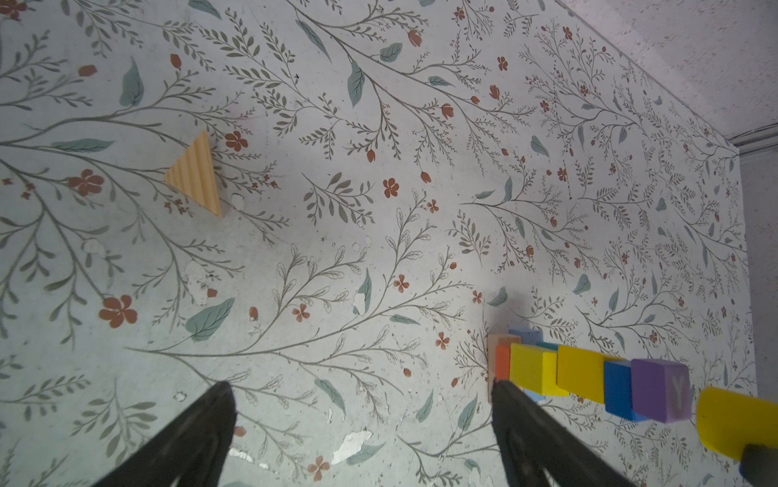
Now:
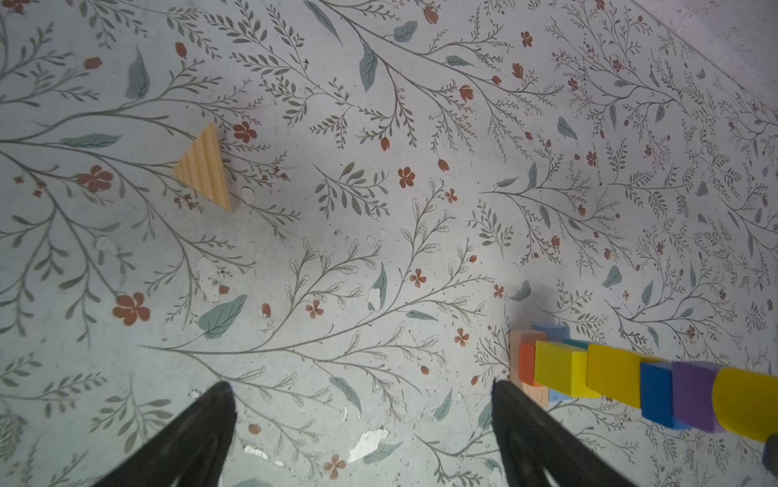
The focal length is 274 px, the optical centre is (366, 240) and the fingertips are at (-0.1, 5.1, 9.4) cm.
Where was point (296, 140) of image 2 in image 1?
[285, 150]
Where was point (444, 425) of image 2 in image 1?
[425, 426]
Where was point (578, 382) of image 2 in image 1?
[548, 381]
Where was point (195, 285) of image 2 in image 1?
[183, 288]
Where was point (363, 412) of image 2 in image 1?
[347, 413]
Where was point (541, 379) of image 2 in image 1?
[515, 380]
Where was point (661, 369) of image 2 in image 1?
[621, 366]
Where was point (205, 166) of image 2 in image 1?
[196, 173]
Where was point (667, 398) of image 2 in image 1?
[627, 393]
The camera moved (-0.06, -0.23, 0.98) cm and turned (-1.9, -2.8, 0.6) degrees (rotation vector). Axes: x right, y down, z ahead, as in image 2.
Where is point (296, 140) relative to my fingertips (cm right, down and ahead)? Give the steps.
Same point in image 1: (285, 150)
Lens distortion: small
Corrected for the turn = (285, 150) rotated by (1.9, 2.8, -0.6) degrees = (298, 142)
Disparity in x = 298 - 296 = 2 px, too small to triangulate
Estimated depth ≈ 20.6 cm
Right of the camera ≈ -5.3 cm
Down from the camera ≈ -7.1 cm
Offset = (right, down, depth) - fingertips = (-5.3, -7.1, 20.6) - (-0.1, 5.1, 9.4) = (-5.2, -12.2, 11.2) cm
Is that point where the fingertips would close? no
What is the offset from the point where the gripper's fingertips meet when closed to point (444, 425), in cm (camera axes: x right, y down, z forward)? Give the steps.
Same point in image 1: (425, 426)
Lens distortion: small
Corrected for the turn = (425, 426) rotated by (1.9, 2.8, -0.6) degrees = (440, 414)
Disparity in y = 414 - 425 = -11 px
Pixels from centre = 414 - 240 = 174 px
Depth = (focal length * move down - pixels from centre * move ahead) / disparity = (274 * (-0.23) - 174 * 0.98) / (-11) = (-63.02 - 170.52) / (-11) = -233.54 / (-11) = 21.2 cm
Right of the camera ≈ 6.1 cm
Down from the camera ≈ 13.3 cm
Offset = (right, down, depth) - fingertips = (6.1, 13.3, 21.2) - (-0.1, 5.1, 9.4) = (6.2, 8.2, 11.8) cm
Is that point where the fingertips would close? no
